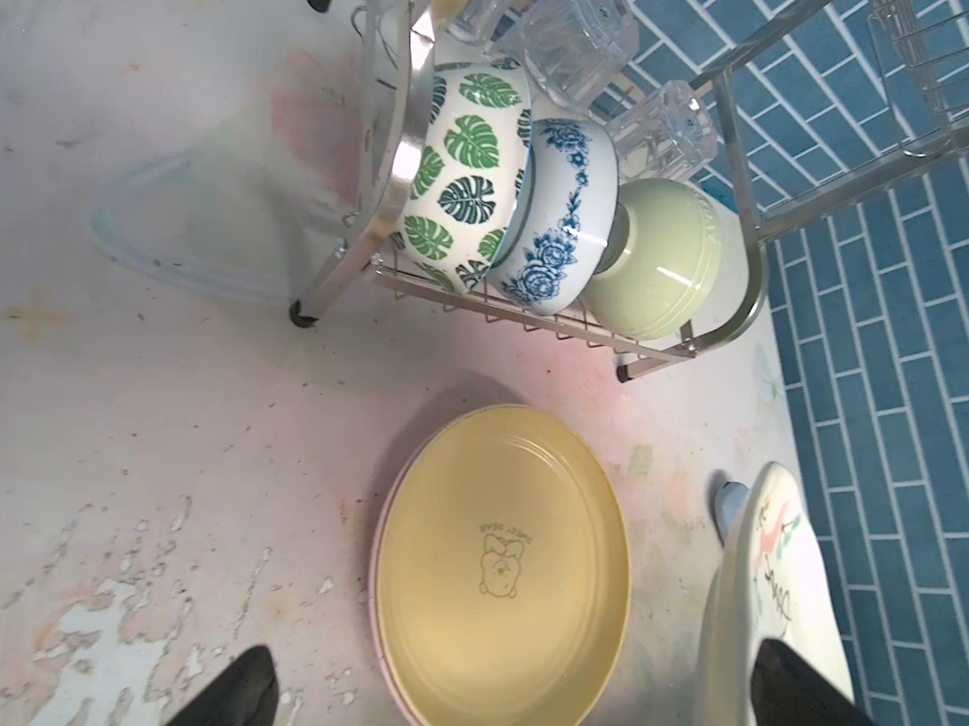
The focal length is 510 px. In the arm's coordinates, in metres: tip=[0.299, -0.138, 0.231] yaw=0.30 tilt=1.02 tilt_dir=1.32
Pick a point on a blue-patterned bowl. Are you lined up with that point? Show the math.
Blue-patterned bowl: pixel (542, 272)
Going straight down, the gripper lands at: (205, 606)
Offset right in the picture ~ 0.120 m
Offset up in the picture ~ 0.165 m
Picture right, in the arm's axes = (cos(yaw), sin(yaw)) = (cos(0.30), sin(0.30)) = (0.955, 0.296)
Picture up, in the arm's axes = (-sin(yaw), cos(yaw)) = (-0.296, 0.955)
Move = offset right * picture right + offset up * picture up = 0.120 * (0.955, 0.296) + 0.165 * (-0.296, 0.955) = (0.066, 0.193) m
Goal = tip + move = (0.299, -0.138) + (0.066, 0.193) = (0.365, 0.055) m
Length of the move = sqrt(0.066**2 + 0.193**2) = 0.204 m
Lined up (within 0.02 m)? 0.204 >= 0.02, so no
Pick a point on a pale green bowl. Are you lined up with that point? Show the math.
Pale green bowl: pixel (654, 285)
Going straight down, the gripper lands at: (205, 606)
Offset right in the picture ~ 0.216 m
Offset up in the picture ~ 0.185 m
Picture right, in the arm's axes = (cos(yaw), sin(yaw)) = (cos(0.30), sin(0.30)) = (0.955, 0.296)
Picture up, in the arm's axes = (-sin(yaw), cos(yaw)) = (-0.296, 0.955)
Move = offset right * picture right + offset up * picture up = 0.216 * (0.955, 0.296) + 0.185 * (-0.296, 0.955) = (0.152, 0.241) m
Goal = tip + move = (0.299, -0.138) + (0.152, 0.241) = (0.451, 0.103) m
Length of the move = sqrt(0.152**2 + 0.241**2) = 0.285 m
Lined up (within 0.02 m)? 0.285 >= 0.02, so no
